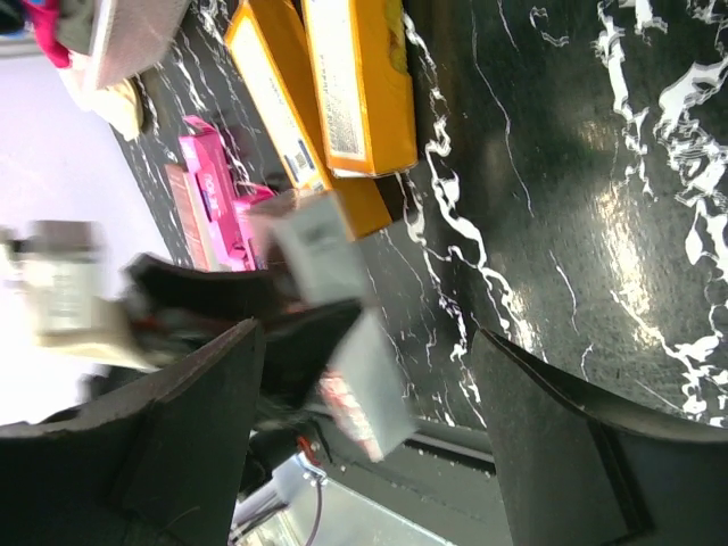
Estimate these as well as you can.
Q1. Is the box located at (357, 50) within 0.9 cm of the gripper's line of approach? Reply YES or NO.
A1. NO

Q2. What advance is still needed to bring the fingertips level with the box located at (357, 50), in centimeters? Answer in a sentence.
A2. It's 17.7 cm.

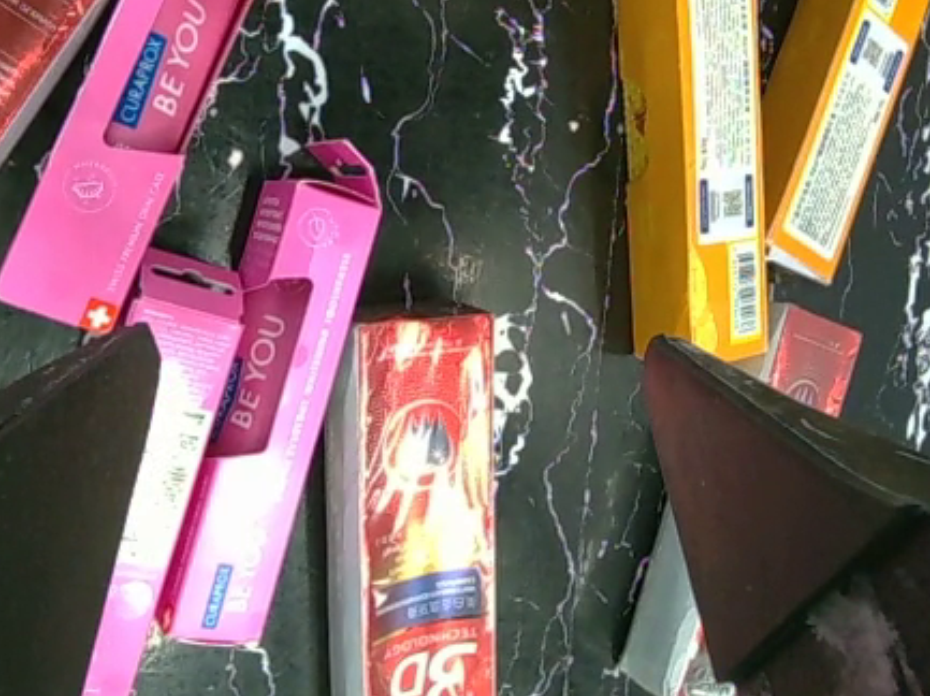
Q3. What advance is still needed to bring the fingertips level with the bright pink cardboard toothpaste box located at (190, 299), in centimeters? Answer in a sentence.
A3. It's 8.4 cm.

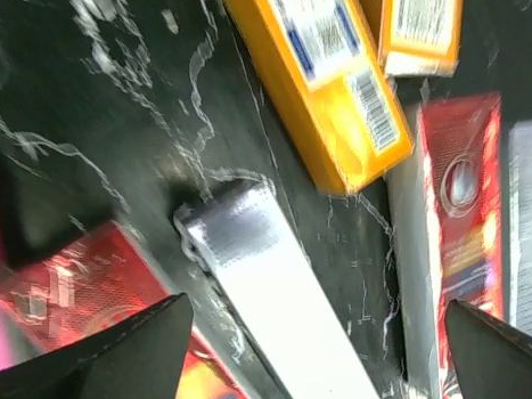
Q4. What advance is still needed to bring the fingertips level with the box located at (300, 23), in centimeters? Answer in a sentence.
A4. It's 12.7 cm.

